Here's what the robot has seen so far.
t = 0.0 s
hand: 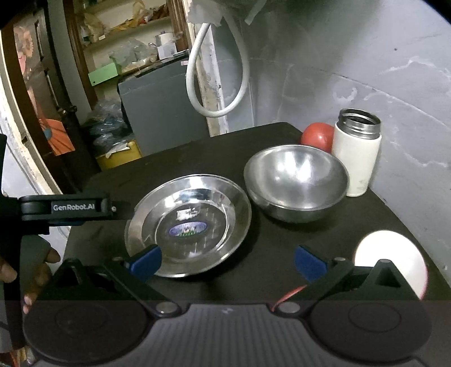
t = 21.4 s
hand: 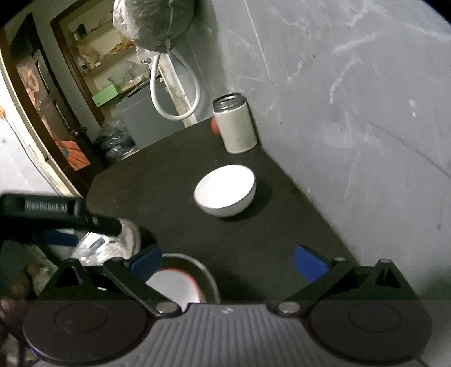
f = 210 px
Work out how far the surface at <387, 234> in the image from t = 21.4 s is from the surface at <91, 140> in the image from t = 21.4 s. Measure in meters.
2.206
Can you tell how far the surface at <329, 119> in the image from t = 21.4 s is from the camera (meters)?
0.155
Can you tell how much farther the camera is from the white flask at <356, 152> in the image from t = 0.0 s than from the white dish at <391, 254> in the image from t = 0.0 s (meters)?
0.069
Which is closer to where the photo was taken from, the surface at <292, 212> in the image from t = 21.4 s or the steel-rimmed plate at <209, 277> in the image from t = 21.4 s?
steel-rimmed plate at <209, 277> in the image from t = 21.4 s
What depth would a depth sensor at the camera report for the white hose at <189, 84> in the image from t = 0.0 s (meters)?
0.457
